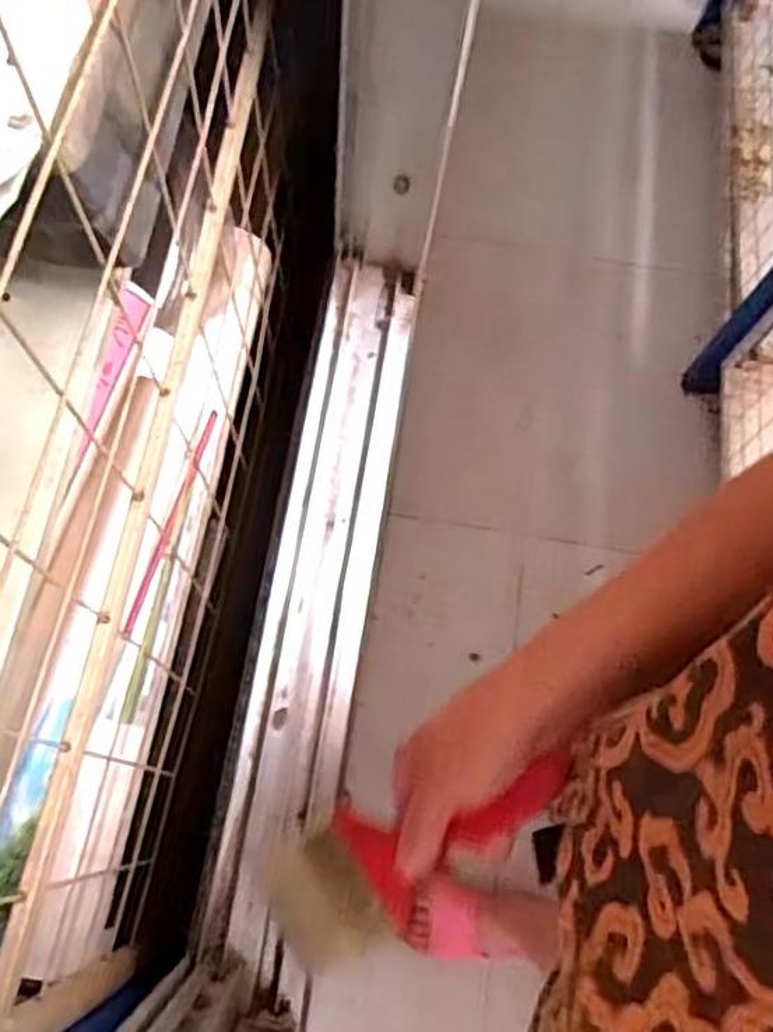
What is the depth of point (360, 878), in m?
0.409
